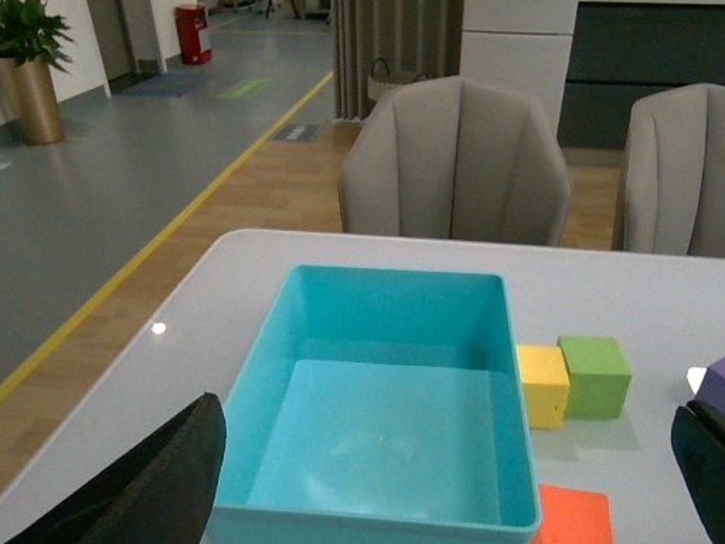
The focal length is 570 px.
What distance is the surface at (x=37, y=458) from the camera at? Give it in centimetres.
Approx. 55 cm
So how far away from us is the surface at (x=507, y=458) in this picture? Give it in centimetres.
Approx. 46 cm
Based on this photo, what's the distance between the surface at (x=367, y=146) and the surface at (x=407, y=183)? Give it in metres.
Approx. 0.10 m
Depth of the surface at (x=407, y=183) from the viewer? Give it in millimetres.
Approx. 1012 mm
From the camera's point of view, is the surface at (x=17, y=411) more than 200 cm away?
Nope
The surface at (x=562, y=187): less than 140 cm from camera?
Yep
